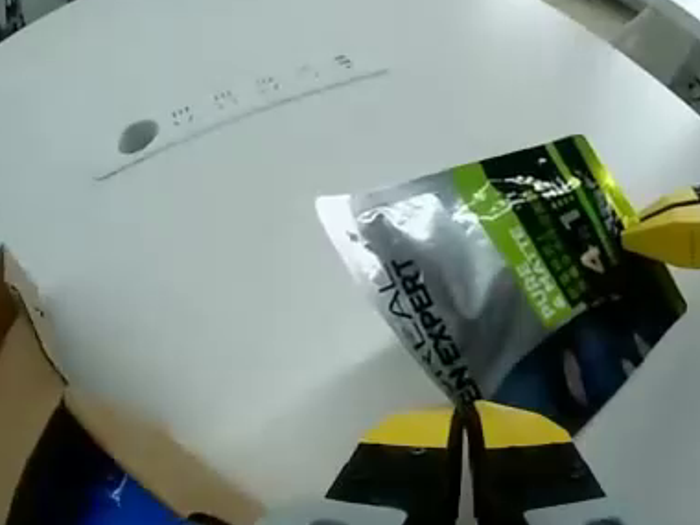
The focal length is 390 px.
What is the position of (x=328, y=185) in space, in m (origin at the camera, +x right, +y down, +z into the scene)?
(-0.016, -0.053, 0.268)

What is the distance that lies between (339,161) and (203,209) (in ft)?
0.343

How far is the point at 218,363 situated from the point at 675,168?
1.515ft

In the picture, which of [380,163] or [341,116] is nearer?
[380,163]

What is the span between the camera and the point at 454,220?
137 mm

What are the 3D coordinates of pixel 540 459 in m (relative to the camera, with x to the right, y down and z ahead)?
(0.039, 0.045, 0.071)

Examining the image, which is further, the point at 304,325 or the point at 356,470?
the point at 304,325

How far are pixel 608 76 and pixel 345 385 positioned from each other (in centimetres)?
51.1

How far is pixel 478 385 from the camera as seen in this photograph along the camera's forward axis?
11.9 cm

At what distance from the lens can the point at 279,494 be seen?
0.548 feet

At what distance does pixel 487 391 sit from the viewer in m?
0.120

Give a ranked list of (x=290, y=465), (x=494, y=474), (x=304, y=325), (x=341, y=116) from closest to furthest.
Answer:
1. (x=494, y=474)
2. (x=290, y=465)
3. (x=304, y=325)
4. (x=341, y=116)

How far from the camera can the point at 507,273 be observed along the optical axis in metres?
0.136

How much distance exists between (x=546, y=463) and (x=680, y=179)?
1.327 feet

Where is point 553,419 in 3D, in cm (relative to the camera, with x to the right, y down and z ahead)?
(7.2, 6.0, 12.3)

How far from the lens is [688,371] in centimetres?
19.2

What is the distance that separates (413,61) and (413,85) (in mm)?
48

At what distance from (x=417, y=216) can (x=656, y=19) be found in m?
2.223

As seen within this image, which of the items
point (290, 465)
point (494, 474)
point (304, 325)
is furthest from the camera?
point (304, 325)

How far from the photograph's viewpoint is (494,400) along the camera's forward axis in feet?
0.395

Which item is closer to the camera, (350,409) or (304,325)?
(350,409)

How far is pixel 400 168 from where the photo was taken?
0.279 meters

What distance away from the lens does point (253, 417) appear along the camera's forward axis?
7.39 inches
